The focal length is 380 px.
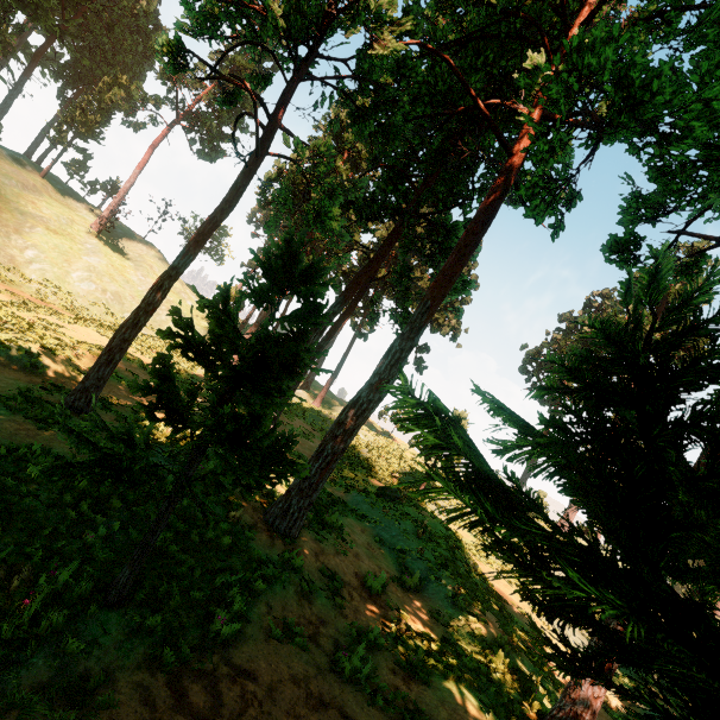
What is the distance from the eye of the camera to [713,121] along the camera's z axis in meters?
7.13

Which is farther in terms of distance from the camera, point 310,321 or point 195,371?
point 195,371

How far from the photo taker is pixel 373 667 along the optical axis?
297 inches

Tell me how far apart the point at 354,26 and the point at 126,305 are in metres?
33.2

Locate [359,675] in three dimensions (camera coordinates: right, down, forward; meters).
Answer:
(-0.01, 5.77, 6.85)

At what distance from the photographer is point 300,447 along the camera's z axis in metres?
23.3

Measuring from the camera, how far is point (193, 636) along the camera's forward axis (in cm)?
589

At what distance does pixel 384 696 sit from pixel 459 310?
1697cm

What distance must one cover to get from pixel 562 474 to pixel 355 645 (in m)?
7.45

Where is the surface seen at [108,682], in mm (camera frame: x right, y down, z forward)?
(-3184, 4087, 4719)

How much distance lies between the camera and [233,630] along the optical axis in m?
6.25

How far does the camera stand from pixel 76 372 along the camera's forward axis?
1481cm

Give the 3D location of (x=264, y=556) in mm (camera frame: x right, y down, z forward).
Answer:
(-2232, 4588, 8767)

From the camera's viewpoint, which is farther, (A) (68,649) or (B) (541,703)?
(B) (541,703)

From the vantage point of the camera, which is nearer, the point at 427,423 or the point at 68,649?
the point at 427,423

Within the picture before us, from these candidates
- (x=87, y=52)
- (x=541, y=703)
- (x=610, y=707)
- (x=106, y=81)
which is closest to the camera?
(x=541, y=703)

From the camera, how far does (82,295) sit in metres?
32.1

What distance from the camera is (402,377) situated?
2.61 meters

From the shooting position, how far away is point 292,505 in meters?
10.4

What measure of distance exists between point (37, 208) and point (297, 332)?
47145mm

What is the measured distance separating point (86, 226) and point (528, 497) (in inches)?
2176

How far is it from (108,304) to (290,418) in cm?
1966

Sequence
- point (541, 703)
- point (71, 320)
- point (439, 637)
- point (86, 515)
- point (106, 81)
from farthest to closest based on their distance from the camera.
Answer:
1. point (106, 81)
2. point (71, 320)
3. point (439, 637)
4. point (541, 703)
5. point (86, 515)
